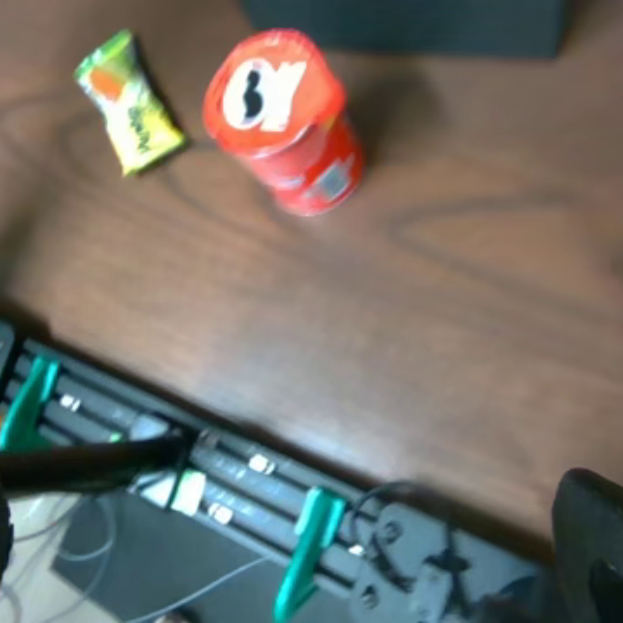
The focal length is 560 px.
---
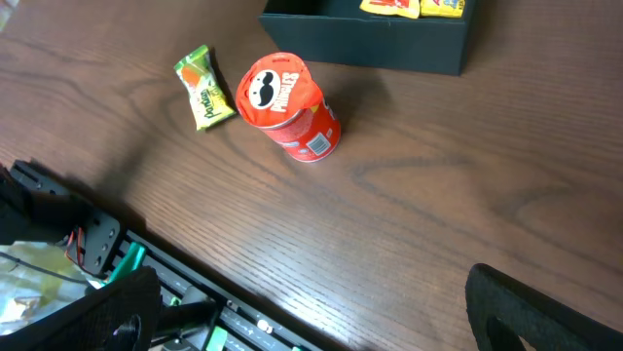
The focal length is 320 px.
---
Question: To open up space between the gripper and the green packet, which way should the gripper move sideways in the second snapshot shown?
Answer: right

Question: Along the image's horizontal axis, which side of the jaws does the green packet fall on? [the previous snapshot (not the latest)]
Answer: left

